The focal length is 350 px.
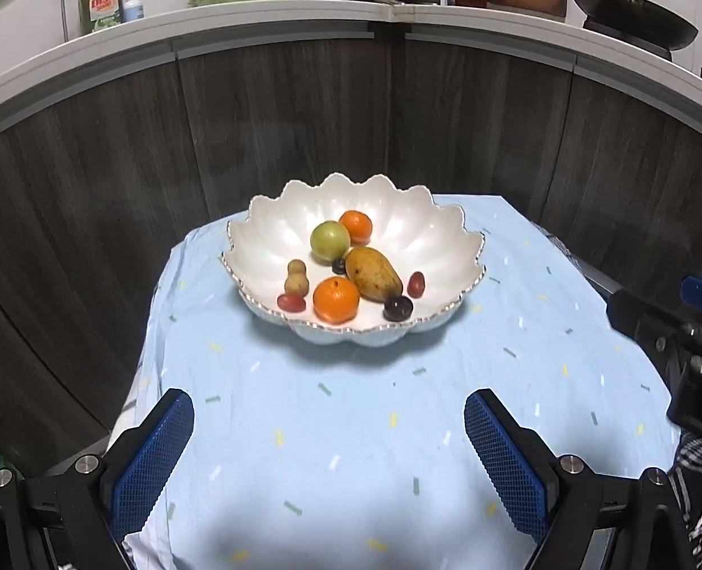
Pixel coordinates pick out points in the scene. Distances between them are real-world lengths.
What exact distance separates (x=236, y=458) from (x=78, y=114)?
456mm

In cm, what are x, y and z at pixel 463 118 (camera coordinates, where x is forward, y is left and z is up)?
(57.9, -21.5, 31.4)

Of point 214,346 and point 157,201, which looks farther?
point 157,201

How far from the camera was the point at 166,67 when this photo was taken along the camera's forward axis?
14.33 inches

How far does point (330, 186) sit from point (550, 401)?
0.378 metres

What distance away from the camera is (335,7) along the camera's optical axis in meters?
0.458

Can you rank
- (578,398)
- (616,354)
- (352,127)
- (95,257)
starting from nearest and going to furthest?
(578,398), (616,354), (95,257), (352,127)

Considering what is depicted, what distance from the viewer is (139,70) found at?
1.113 feet

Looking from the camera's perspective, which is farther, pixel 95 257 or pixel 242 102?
pixel 242 102

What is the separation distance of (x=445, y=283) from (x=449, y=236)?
70mm

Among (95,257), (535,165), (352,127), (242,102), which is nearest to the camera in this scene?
(95,257)

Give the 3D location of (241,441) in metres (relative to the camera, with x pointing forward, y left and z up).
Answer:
(0.255, 0.089, -0.128)

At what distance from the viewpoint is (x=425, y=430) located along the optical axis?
26.9cm

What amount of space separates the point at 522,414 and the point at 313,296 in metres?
0.232

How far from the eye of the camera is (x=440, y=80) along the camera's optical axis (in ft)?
1.868

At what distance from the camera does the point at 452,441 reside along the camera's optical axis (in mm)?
259

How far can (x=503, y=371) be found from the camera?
1.023ft

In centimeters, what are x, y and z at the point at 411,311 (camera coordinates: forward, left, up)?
(34.6, -6.1, -2.6)

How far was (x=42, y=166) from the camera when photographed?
304 millimetres

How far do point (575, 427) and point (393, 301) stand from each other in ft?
0.727

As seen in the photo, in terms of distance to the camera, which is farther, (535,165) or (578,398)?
(535,165)

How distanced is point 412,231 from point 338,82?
1.154 ft

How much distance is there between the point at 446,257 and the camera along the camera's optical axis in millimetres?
402
